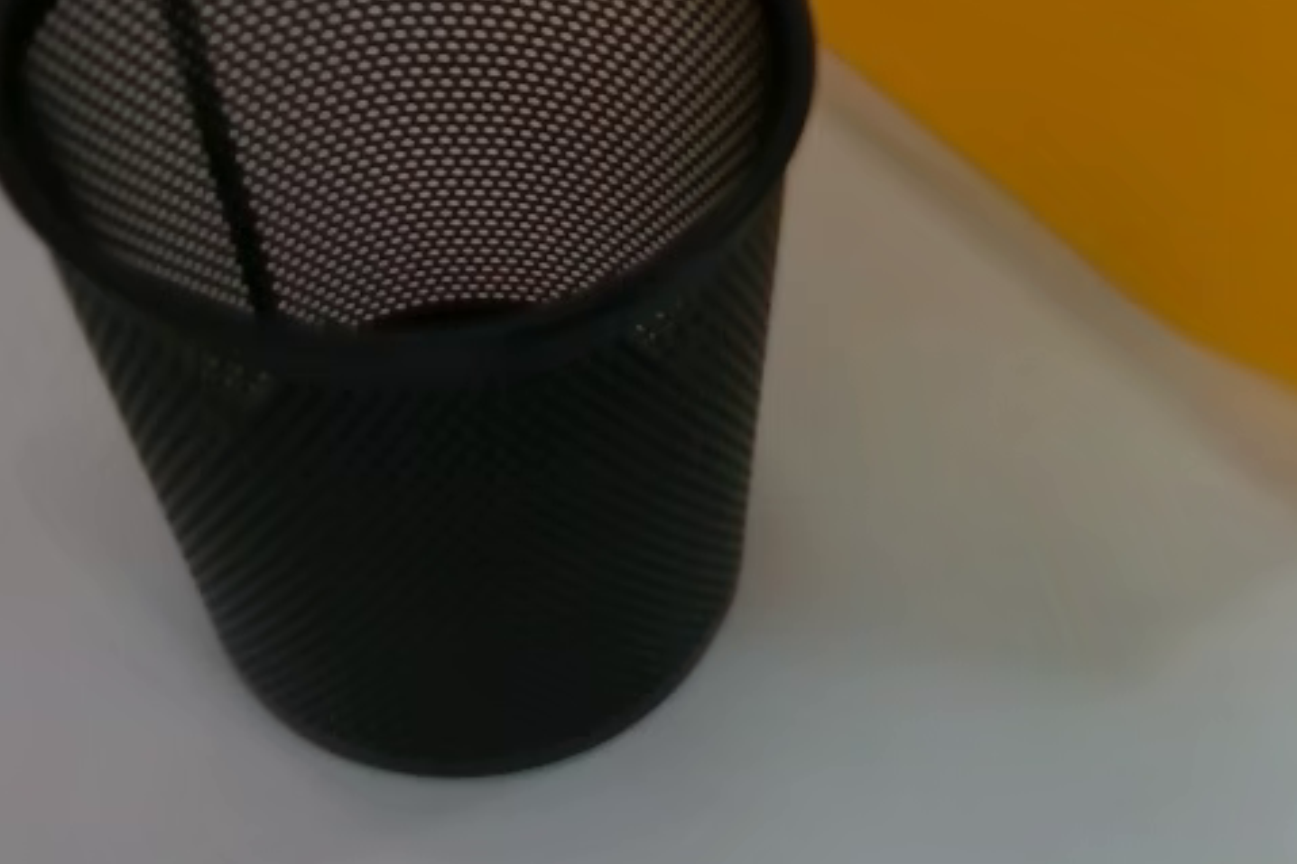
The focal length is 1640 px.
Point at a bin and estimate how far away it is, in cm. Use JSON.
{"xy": [396, 96], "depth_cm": 22.2}
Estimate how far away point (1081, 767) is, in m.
0.243
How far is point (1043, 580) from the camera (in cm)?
25.9
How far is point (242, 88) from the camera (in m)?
0.208
